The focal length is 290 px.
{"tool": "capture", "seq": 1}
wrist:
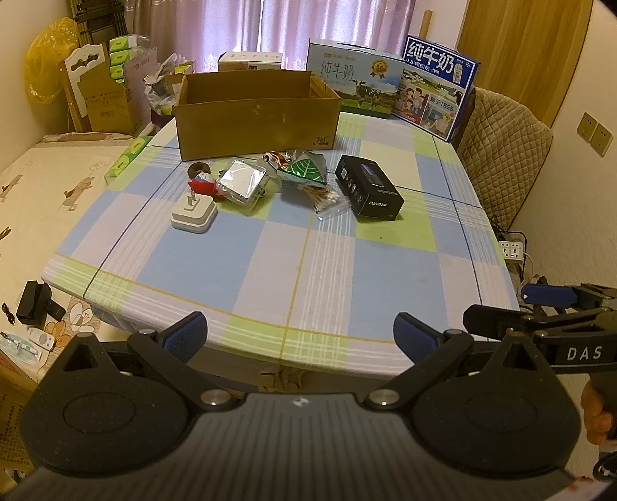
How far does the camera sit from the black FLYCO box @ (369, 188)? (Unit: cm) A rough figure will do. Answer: Around 45 centimetres
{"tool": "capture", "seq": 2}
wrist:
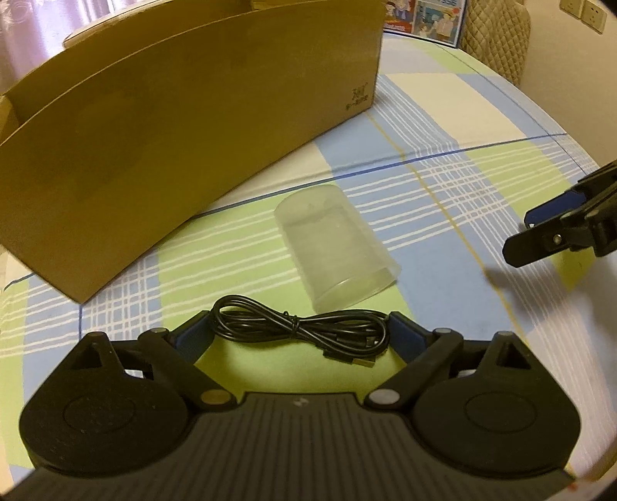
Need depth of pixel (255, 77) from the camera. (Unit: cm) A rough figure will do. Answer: Around 15 centimetres
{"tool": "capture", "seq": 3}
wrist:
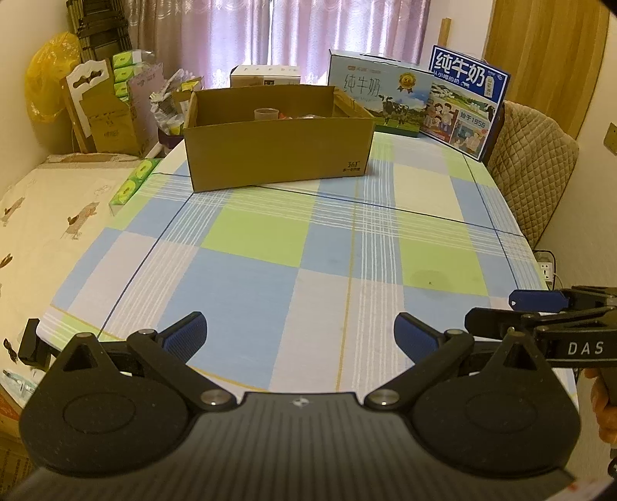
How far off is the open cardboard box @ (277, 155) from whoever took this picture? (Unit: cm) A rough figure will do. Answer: Around 47 centimetres
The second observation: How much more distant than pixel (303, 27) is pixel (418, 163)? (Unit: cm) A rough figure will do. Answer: Around 8 centimetres
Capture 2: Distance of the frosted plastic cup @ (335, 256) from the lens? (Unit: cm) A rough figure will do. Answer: Around 17 centimetres
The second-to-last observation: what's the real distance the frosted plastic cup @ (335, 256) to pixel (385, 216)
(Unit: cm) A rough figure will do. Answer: Around 5 centimetres
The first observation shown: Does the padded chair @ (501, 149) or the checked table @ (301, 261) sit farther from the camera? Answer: The padded chair
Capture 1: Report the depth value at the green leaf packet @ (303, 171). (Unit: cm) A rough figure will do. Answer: Around 45 centimetres
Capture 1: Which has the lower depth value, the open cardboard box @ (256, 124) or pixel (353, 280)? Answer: Pixel (353, 280)
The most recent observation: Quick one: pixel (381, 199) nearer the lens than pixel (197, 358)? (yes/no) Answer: No
